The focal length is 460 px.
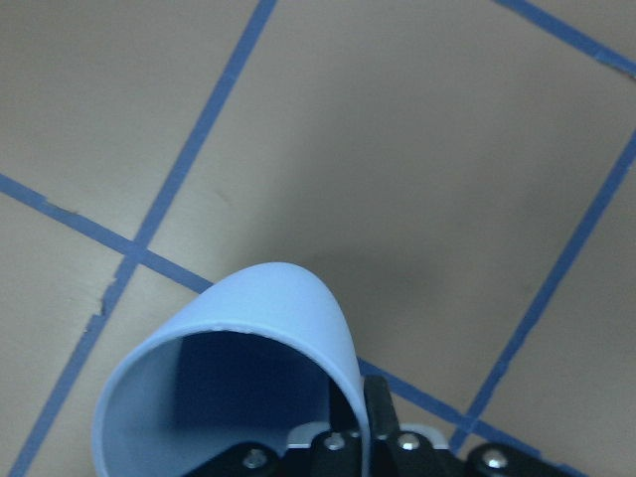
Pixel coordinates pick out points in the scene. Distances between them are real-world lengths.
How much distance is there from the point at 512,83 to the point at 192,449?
0.863ft

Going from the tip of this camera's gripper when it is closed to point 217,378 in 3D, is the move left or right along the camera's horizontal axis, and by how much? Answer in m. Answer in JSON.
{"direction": "left", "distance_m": 0.056}

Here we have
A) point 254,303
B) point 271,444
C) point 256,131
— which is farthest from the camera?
point 256,131

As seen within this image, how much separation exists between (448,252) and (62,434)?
0.272 metres

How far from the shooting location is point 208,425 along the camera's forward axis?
0.170m

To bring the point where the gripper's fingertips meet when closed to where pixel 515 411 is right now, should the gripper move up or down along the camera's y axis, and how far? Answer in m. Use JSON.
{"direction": "down", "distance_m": 0.054}

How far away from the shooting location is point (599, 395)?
298 mm

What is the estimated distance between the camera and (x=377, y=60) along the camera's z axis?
0.279m

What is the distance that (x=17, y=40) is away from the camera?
0.907ft

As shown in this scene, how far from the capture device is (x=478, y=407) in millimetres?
297

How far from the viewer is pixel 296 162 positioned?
284mm

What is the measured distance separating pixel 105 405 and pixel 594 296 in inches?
11.31

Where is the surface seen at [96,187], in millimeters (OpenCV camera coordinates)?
(-138, -33, 283)

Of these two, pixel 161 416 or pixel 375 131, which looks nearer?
pixel 161 416

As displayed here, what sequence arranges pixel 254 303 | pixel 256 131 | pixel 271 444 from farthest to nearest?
1. pixel 256 131
2. pixel 271 444
3. pixel 254 303

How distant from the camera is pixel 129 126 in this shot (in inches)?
11.06

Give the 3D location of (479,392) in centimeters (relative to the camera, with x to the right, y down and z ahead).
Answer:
(10.2, 9.8, 29.6)

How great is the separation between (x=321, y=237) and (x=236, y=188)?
0.061m

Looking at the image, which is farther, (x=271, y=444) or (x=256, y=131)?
(x=256, y=131)

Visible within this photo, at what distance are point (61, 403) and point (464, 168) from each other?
295mm

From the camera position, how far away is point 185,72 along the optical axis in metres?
0.279

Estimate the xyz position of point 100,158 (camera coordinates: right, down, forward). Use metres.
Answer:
(-0.135, -0.050, 0.282)

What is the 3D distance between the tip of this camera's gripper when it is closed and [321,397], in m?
0.042

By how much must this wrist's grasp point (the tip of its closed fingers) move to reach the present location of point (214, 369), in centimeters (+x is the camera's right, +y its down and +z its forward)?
(-5.7, -0.3, 3.5)

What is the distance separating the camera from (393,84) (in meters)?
0.281

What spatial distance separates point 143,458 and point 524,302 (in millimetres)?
240

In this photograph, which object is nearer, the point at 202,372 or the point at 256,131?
the point at 202,372
